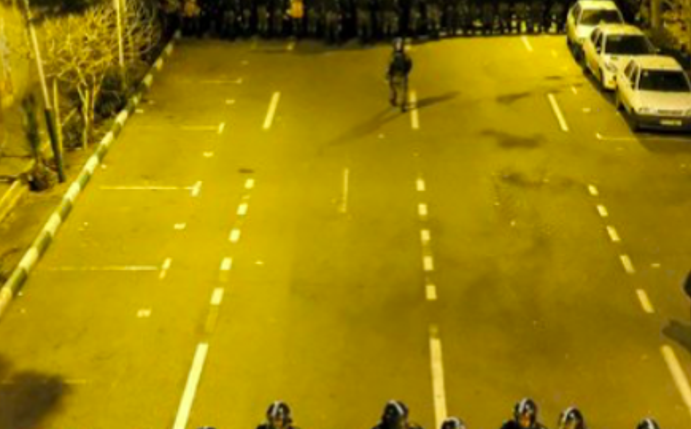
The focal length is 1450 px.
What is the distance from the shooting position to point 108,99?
28949mm

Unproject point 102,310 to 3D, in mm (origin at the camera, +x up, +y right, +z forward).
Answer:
(-1270, -3211, 19333)

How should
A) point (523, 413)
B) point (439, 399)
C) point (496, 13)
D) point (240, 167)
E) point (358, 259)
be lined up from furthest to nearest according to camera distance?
point (496, 13) → point (240, 167) → point (358, 259) → point (439, 399) → point (523, 413)

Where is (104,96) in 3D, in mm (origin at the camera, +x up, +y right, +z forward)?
(2347, -4783, 28920)

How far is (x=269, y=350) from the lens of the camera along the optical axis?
17.9 meters

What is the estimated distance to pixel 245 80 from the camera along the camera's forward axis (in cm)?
3198

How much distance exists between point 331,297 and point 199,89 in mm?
12438

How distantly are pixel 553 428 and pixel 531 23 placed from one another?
22.2m

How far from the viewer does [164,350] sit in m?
17.9

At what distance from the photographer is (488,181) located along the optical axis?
2444 cm

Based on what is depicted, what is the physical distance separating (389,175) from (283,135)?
3.31 metres

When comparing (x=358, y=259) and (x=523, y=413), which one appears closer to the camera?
(x=523, y=413)

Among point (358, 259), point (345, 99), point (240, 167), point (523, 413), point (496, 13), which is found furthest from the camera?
point (496, 13)

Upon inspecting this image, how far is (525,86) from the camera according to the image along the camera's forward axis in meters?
31.1

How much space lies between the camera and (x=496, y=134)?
2741 centimetres

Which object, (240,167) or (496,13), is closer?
(240,167)

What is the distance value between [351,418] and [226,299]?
4.12 meters

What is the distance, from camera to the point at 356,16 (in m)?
35.7

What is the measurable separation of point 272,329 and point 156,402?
2479 millimetres

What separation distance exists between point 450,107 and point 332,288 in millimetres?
10196

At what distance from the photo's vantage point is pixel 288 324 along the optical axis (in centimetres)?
1871

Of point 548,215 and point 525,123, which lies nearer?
point 548,215

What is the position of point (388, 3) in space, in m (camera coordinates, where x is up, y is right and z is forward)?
(5.12, 1.04, 35.29)
